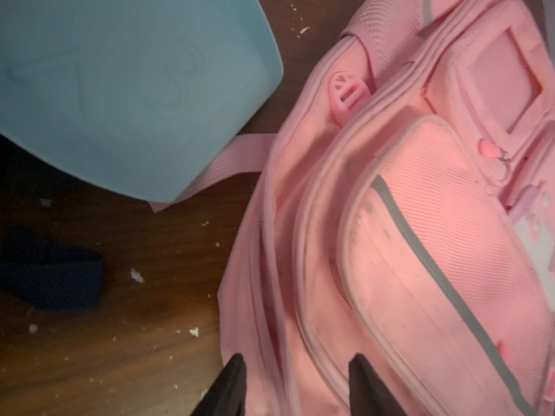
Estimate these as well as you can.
**Question:** Between the spot at pixel (285,51) and the spot at pixel (301,303), which is at greater depth?
**Answer:** the spot at pixel (285,51)

**Question:** How far into the scene is the spot at pixel (182,50), counting from the camera in inches?
**Answer:** about 5.7 in

**Question:** How much distance lies between the spot at pixel (182,50) and the spot at pixel (29,185), point to point in inches?
**Answer:** about 4.1 in

**Question:** Give an estimate of the distance between the spot at pixel (434,46) and the spot at pixel (125,143). Give it in inches.
**Answer:** about 8.2 in

**Question:** Would you say the spot at pixel (434,46) lies more than 4.1 in from where the camera is? Return a boolean.
**Answer:** true

**Question:** Give me the direct distance from the spot at pixel (301,303) to the spot at pixel (35,164). Give it in inches.
**Answer:** about 5.8 in

**Question:** Distance of the spot at pixel (125,143) from the lens in inches?
**Answer:** about 5.3 in

**Question:** How far from the camera would you say the spot at pixel (35,164) is in inches?
**Answer:** about 5.0 in

